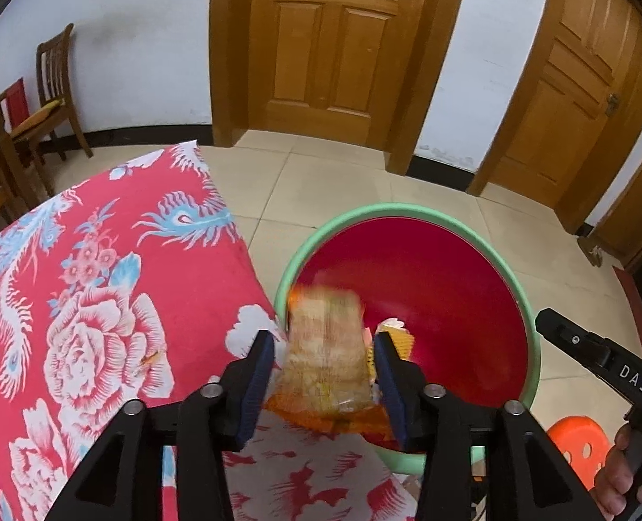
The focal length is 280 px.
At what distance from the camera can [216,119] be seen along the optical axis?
115.9 cm

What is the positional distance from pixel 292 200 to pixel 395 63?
2.757 feet

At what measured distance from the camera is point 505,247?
108.0 cm

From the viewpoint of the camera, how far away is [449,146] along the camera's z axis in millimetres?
1122

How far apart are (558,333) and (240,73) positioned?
147.2 cm

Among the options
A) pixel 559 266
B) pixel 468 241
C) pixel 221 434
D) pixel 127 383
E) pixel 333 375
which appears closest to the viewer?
pixel 221 434

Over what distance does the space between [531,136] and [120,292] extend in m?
1.776

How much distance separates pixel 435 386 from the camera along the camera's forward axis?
0.076 m

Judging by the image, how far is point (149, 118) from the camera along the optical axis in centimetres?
116.5

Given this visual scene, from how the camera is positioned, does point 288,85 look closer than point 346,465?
No

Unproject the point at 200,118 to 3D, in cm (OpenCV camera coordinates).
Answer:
(-61.7, -72.8, 118.7)

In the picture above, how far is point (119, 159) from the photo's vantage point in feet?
3.908

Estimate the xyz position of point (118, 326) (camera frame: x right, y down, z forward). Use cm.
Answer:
(-13.6, 4.3, 14.4)

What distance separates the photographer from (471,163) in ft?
3.830

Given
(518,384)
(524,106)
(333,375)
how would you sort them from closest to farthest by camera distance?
(333,375) < (518,384) < (524,106)

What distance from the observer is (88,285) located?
0.158 m

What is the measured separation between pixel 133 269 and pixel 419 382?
0.200 m

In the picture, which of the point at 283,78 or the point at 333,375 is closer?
the point at 333,375

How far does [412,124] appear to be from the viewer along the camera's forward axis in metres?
1.071

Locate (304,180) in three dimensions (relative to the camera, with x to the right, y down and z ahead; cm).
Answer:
(-7.3, -35.2, 117.4)

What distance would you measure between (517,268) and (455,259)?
3.345ft

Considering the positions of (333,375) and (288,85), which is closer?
(333,375)

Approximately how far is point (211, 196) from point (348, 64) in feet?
4.067
